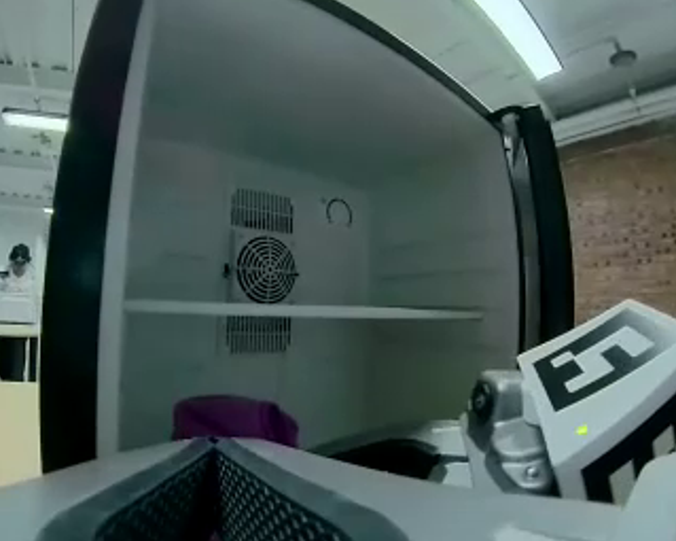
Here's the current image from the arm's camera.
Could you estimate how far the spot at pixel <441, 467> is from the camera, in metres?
0.139 m
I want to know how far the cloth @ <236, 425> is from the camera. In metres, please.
0.135 m
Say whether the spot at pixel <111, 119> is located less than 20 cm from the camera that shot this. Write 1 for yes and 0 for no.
1
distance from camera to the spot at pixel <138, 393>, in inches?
10.4 in
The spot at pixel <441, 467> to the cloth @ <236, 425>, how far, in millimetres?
97 mm
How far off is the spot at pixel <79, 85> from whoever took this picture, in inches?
3.6 in
